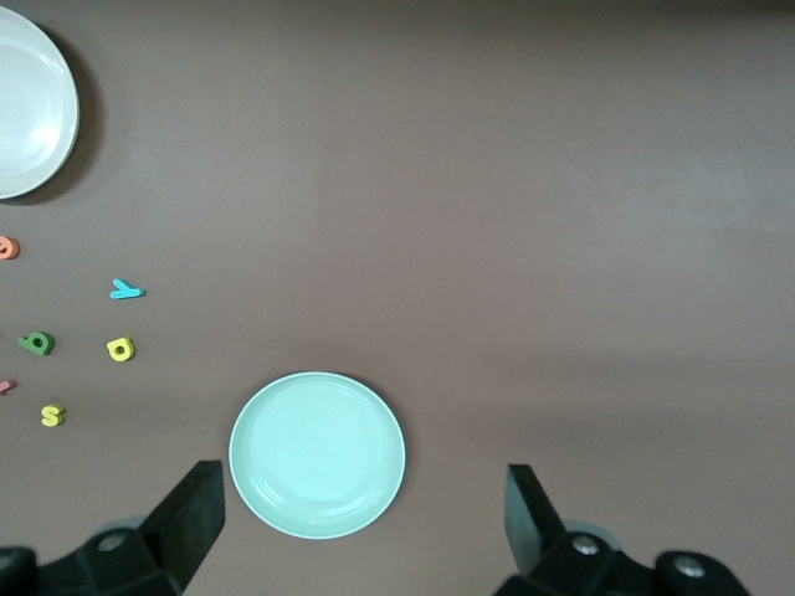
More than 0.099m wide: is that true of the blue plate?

yes

